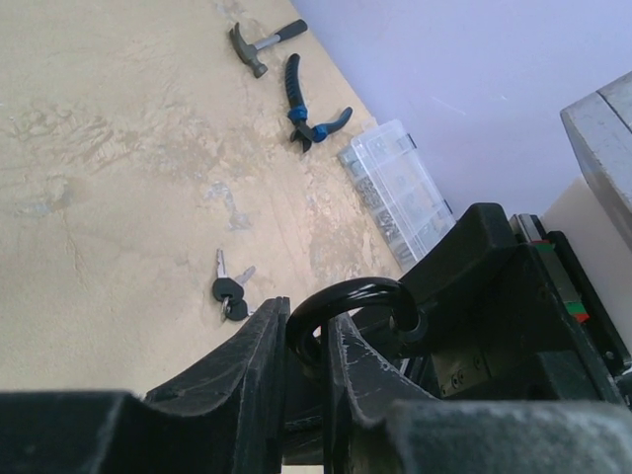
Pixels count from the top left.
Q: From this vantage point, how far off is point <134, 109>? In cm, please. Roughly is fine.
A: Estimated at 39 centimetres.
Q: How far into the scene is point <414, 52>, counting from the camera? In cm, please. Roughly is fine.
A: Approximately 65 centimetres.
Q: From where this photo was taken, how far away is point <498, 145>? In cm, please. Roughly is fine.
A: The depth is 67 centimetres.
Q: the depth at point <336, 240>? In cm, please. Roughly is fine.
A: Depth: 52 centimetres.
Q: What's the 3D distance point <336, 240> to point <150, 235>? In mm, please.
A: Close to 230 millimetres.
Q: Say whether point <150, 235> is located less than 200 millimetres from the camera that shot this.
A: No.
